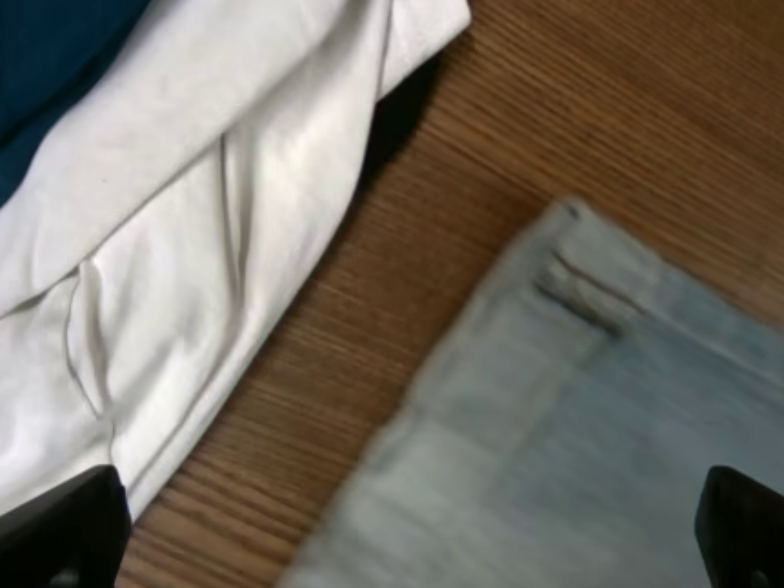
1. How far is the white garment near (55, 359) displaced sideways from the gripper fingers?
Looks like 90 mm left.
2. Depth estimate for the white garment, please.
Looks like 147 mm.
